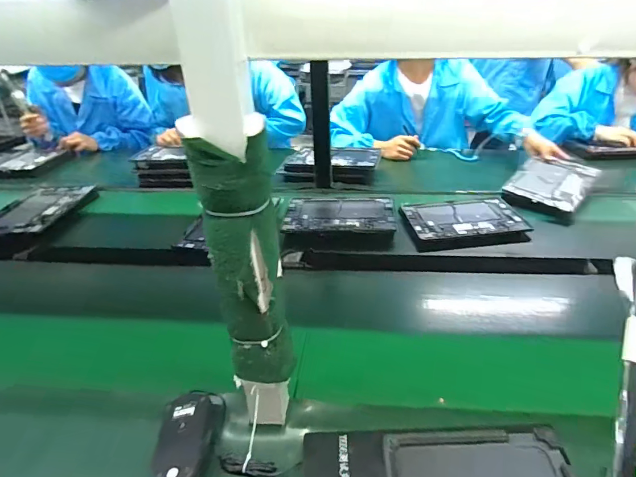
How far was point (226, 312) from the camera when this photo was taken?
39.6 centimetres

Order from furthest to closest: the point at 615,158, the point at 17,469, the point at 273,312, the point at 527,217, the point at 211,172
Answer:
the point at 615,158, the point at 527,217, the point at 17,469, the point at 273,312, the point at 211,172

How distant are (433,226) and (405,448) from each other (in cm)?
53.0

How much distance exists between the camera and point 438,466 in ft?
1.429

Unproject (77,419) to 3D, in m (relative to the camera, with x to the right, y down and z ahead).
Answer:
(-0.306, 0.229, 0.541)

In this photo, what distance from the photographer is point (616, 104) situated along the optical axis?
131.7 centimetres

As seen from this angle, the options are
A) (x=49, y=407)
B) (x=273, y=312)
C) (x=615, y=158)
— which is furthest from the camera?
(x=615, y=158)

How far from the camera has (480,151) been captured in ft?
4.301

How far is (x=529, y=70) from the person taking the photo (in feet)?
5.681

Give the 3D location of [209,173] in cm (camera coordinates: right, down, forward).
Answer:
(-8.5, -5.2, 31.7)

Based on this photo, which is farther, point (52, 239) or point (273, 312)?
point (52, 239)

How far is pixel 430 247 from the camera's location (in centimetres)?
83.4

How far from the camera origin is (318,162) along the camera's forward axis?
1040mm

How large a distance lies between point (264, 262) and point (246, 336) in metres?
0.091

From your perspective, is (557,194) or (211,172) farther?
(557,194)

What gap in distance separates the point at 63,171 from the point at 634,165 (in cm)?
191.8

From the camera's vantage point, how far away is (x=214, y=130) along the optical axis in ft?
1.035

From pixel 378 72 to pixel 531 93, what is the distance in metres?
0.936

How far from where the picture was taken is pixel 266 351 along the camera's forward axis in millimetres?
419

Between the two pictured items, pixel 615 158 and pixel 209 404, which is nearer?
pixel 209 404

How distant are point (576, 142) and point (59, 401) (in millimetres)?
1517

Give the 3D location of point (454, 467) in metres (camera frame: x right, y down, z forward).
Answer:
(0.147, 0.244, 0.434)

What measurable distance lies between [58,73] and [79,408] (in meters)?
1.497
